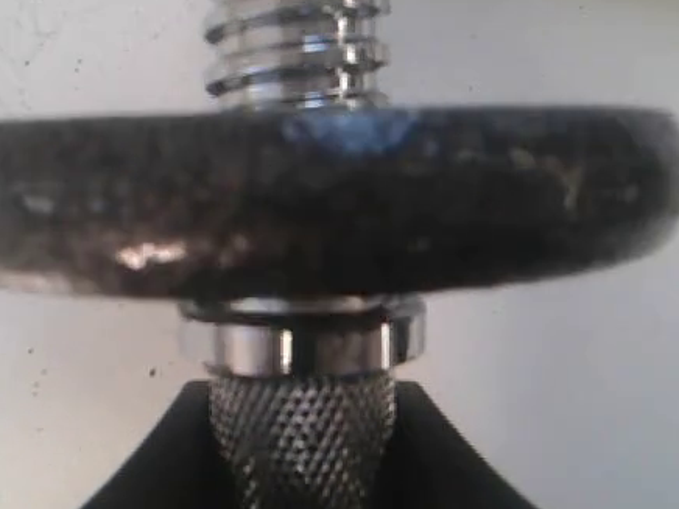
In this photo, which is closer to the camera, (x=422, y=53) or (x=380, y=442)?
(x=380, y=442)

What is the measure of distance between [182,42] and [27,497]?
8.9 cm

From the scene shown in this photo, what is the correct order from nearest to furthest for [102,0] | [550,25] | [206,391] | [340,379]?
1. [340,379]
2. [206,391]
3. [102,0]
4. [550,25]

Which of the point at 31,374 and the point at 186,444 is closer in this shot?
the point at 186,444

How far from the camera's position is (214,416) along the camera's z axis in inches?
3.82

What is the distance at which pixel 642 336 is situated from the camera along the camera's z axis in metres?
0.174

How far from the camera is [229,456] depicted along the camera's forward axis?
0.090 meters

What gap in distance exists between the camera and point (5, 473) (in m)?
0.139

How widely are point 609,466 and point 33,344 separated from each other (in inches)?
4.83

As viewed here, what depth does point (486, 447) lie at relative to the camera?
0.544 ft

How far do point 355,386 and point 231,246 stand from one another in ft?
0.108

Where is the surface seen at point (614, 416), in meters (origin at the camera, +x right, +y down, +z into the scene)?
(0.059, 0.035, 0.173)

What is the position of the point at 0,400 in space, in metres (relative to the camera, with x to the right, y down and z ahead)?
(-0.062, 0.027, 0.138)

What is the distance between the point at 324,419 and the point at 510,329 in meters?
0.089

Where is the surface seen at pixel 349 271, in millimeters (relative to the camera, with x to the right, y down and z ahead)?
(1, 1, 61)

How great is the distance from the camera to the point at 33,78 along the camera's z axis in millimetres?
135

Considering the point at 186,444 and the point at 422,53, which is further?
the point at 422,53

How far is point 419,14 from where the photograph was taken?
6.03 inches

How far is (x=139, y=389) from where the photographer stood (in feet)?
0.471

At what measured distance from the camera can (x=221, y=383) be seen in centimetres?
8.9

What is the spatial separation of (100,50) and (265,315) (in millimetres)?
80

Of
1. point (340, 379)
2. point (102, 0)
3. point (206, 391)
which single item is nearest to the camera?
point (340, 379)

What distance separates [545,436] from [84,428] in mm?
95
